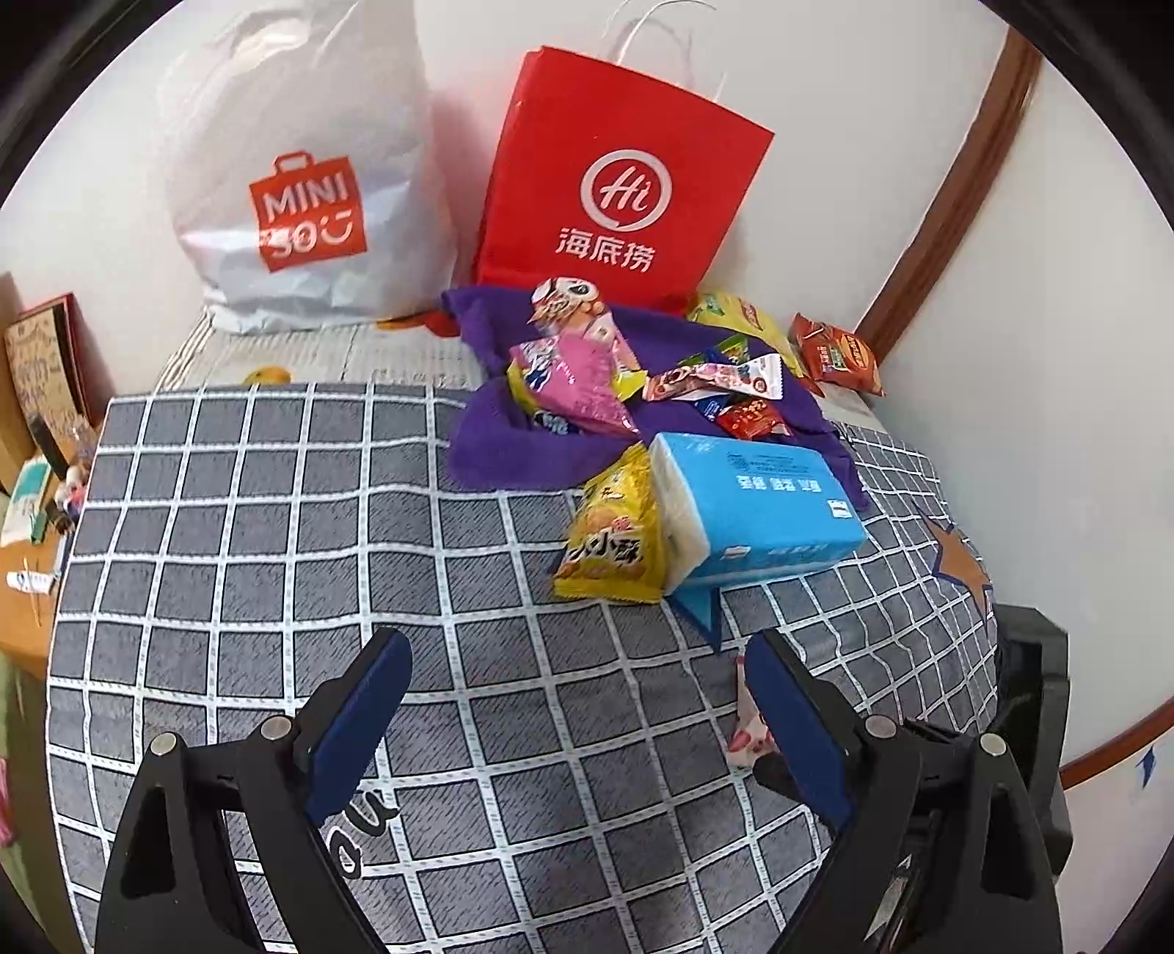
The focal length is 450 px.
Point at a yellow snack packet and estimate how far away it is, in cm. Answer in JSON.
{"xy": [613, 558], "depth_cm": 23.4}
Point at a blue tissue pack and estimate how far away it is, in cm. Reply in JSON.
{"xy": [748, 511], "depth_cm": 24.5}
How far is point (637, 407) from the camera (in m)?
0.37
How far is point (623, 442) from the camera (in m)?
0.28
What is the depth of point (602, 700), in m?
0.21
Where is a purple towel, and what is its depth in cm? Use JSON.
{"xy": [495, 452], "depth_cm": 25.8}
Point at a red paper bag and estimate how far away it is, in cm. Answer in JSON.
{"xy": [621, 180], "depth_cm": 32.3}
